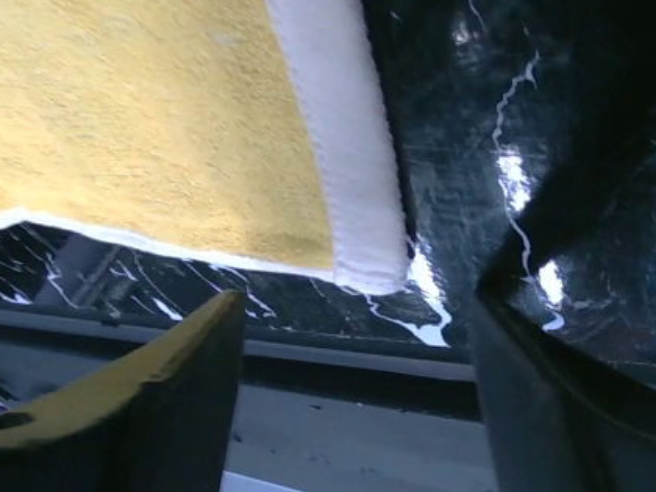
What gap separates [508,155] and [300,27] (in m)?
0.043

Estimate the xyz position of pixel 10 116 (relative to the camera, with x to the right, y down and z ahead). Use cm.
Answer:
(-8.4, -3.4, 16.5)

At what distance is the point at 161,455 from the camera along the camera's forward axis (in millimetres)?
89

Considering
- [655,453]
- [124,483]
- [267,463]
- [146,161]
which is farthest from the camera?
[267,463]

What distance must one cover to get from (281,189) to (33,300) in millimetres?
192

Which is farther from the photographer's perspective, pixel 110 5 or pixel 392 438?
pixel 392 438

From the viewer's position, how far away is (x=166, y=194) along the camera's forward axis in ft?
0.530

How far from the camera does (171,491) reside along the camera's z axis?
9.3cm

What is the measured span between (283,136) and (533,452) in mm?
76

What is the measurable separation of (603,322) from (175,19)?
11.1 cm

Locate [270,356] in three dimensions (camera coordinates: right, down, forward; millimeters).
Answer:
(-21, 42, 236)

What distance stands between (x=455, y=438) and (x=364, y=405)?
3.4cm

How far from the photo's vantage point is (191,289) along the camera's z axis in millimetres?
208

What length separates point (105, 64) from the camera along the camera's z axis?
0.437ft

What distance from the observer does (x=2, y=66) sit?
14.8 cm

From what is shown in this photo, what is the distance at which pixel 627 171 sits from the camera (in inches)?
3.97

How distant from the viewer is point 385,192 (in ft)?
0.422

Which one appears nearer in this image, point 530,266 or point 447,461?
point 530,266

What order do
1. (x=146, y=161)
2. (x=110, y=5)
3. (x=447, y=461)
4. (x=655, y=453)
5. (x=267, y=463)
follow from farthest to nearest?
(x=267, y=463) → (x=447, y=461) → (x=146, y=161) → (x=110, y=5) → (x=655, y=453)

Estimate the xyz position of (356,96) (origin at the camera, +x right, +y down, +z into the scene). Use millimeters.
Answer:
(5, -27, 111)

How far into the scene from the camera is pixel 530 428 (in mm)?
96

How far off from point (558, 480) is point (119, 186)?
0.433 ft

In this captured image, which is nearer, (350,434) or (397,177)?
(397,177)
